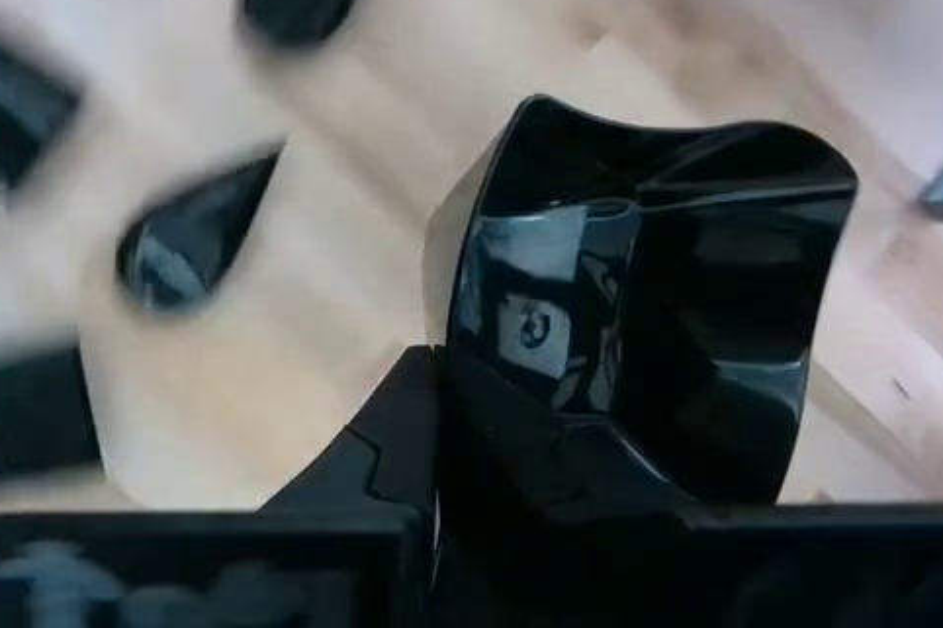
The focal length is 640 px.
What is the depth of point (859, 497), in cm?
30.4
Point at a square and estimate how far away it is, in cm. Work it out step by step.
Location: (16, 400)
Endpoints: (10, 359), (30, 474)
Size in the image = √((30 − 10)² + (474 − 359)²) = 117 px
Actual size ≈ 5.3 cm
Distance from the camera = focal length × actual size ÷ size in the image = 640 × 5.3 ÷ 117 = 29.0 cm
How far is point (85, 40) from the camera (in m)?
0.293
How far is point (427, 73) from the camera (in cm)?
29.9
